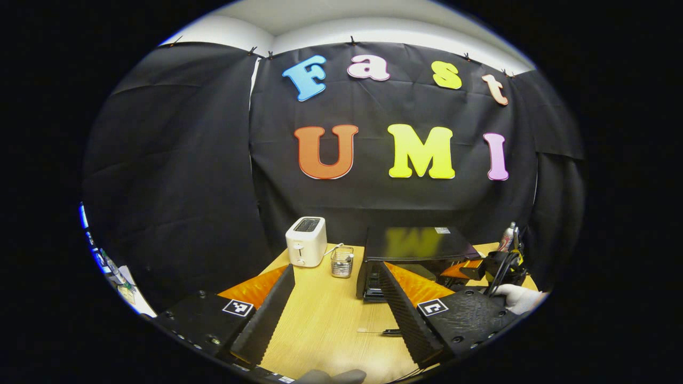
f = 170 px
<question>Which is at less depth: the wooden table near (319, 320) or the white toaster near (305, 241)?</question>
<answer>The wooden table</answer>
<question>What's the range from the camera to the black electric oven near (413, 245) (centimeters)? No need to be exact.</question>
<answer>40 cm</answer>
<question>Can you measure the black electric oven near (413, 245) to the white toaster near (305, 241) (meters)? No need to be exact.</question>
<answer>0.33 m</answer>
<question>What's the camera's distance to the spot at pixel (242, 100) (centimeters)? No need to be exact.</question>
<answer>60 cm</answer>
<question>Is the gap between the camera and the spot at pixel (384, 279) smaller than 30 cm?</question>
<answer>Yep</answer>
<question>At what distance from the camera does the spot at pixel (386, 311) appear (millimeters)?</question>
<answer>349 mm</answer>
